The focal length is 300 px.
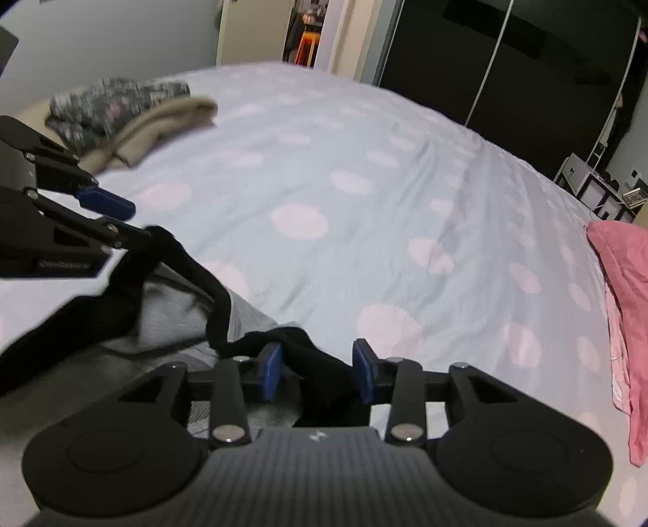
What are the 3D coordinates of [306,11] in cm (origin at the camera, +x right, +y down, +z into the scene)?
(-16.2, -316.1, 267.5)

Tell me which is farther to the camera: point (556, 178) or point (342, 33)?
point (342, 33)

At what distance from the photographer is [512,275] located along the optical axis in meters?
0.41

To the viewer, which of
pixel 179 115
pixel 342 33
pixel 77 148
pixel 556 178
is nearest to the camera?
pixel 77 148

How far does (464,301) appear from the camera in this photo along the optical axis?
348mm

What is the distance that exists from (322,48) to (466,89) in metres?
2.04

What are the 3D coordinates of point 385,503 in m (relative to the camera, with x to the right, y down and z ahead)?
(0.010, 0.037, 0.037)

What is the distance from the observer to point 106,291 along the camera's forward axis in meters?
0.21

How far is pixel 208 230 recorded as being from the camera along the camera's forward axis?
33.3 cm

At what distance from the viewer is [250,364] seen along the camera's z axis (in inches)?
3.86

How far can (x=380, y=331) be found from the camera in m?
0.29

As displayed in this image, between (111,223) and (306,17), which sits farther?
(306,17)

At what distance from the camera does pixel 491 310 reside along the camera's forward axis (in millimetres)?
347

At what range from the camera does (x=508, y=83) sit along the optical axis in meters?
1.41

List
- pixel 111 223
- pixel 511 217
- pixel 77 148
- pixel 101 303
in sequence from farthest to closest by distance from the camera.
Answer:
pixel 511 217
pixel 77 148
pixel 101 303
pixel 111 223

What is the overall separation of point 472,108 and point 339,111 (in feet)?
4.94

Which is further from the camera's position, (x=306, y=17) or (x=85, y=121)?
(x=306, y=17)

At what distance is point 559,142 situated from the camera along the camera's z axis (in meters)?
1.40

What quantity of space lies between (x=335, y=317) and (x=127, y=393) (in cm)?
23.8

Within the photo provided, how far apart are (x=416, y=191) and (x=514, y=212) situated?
281 mm

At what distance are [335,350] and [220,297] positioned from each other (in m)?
0.11

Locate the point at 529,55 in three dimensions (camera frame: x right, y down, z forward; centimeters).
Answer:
(133.7, -137.1, 119.2)

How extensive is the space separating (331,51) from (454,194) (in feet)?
10.59
